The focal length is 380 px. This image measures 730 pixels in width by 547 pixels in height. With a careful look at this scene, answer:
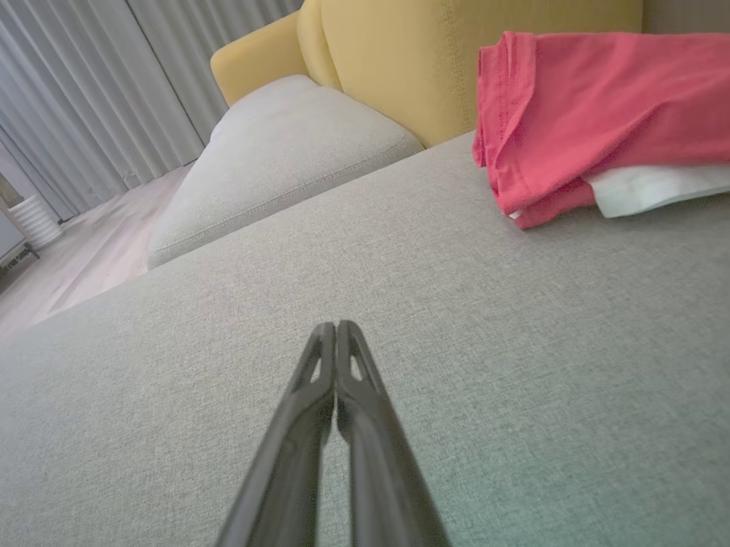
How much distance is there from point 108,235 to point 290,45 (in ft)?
5.713

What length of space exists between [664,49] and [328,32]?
1342 mm

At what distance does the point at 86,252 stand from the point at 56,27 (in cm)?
208.3

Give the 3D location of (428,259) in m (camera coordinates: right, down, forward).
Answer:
(0.042, -0.009, 0.260)

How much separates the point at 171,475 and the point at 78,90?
4.103 metres

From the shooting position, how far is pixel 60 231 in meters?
2.999

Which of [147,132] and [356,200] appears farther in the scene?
[147,132]

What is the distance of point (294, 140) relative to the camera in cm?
79.8

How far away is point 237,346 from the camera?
24.4 centimetres

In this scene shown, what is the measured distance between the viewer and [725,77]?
21.7 centimetres

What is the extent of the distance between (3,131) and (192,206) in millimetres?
3855

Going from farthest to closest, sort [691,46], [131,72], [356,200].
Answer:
[131,72], [356,200], [691,46]

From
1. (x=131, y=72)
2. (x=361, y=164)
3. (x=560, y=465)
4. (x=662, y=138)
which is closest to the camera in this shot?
(x=560, y=465)

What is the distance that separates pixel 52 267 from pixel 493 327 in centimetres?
292.2

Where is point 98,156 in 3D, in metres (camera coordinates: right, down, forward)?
(-2.503, -1.107, 3.374)

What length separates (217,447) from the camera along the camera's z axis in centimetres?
18.7

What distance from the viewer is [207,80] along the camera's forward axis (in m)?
3.322

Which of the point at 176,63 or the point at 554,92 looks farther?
the point at 176,63

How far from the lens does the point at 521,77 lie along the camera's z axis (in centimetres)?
27.7

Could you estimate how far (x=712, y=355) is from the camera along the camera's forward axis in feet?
0.534

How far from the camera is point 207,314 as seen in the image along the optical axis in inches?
11.27

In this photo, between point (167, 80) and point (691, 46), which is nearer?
point (691, 46)

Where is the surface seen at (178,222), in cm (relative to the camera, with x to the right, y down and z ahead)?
(-34.8, -9.6, 68.0)
